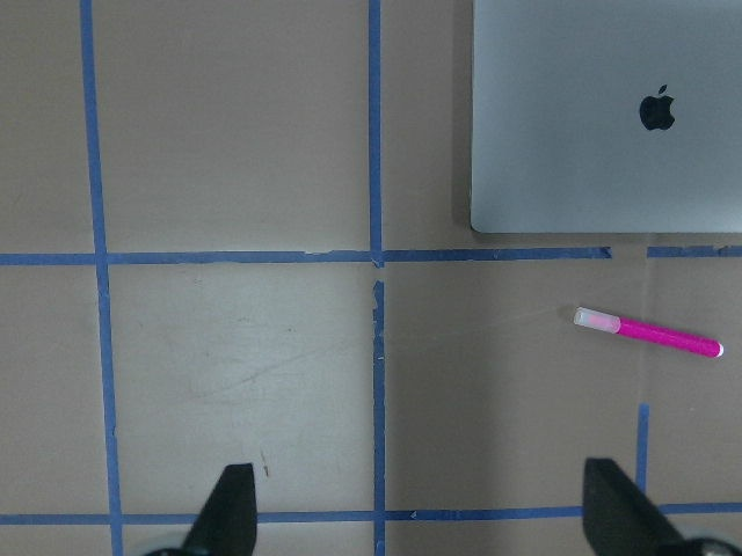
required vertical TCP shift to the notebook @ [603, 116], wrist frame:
16.4 centimetres up
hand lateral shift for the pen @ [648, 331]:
22.8 centimetres to the right
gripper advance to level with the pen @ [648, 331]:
30.8 centimetres
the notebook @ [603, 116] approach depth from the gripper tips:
30.9 centimetres
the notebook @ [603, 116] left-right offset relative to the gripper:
18.1 centimetres to the right
